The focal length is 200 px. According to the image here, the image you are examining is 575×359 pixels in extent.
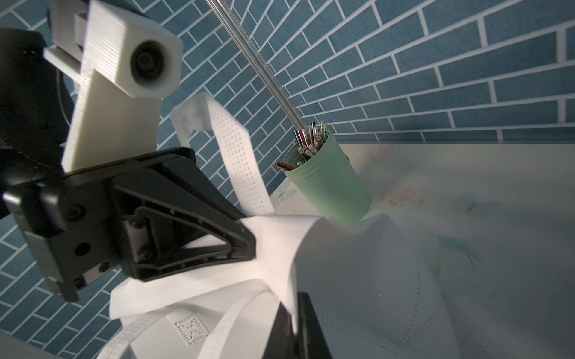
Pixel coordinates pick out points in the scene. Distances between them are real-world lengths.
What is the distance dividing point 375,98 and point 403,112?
0.221 feet

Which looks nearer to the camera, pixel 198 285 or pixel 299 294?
pixel 299 294

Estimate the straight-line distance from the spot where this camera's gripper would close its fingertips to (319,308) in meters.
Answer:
0.022

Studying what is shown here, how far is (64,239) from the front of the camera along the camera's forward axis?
0.306ft

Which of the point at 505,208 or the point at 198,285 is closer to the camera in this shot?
the point at 198,285

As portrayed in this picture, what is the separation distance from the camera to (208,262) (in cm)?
11.3

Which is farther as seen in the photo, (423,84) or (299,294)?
(423,84)

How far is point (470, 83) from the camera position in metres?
0.310

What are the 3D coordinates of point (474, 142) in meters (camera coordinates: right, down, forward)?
(0.317, -0.070, 0.347)

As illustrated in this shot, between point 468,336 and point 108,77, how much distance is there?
34.0cm

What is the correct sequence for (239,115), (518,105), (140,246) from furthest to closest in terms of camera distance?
(239,115)
(518,105)
(140,246)

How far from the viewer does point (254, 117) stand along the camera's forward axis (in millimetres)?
722

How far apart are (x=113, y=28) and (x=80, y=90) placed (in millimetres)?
34

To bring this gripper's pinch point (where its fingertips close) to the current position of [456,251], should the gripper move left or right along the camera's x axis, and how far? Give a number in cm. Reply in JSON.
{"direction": "right", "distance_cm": 21.0}

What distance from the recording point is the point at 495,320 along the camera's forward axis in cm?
19.7

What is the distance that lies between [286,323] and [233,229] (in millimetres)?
50

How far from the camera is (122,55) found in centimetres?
8.9

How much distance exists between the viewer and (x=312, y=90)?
0.602 metres

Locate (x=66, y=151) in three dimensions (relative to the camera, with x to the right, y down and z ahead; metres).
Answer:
(-0.113, -0.017, 0.101)

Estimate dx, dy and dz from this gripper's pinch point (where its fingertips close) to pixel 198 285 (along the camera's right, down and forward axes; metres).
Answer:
(-0.059, 0.008, 0.033)

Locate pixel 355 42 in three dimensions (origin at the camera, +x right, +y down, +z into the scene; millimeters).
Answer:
(128, -263, 394)

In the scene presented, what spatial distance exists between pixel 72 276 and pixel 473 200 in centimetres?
41.0

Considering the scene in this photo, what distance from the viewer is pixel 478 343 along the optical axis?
19.4 cm

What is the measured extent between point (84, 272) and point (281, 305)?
4.11 inches

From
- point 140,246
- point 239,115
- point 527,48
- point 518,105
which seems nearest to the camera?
point 140,246

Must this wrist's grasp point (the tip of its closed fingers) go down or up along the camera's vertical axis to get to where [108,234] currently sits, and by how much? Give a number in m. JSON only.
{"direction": "up", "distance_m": 0.026}

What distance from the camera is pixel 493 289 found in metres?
0.212
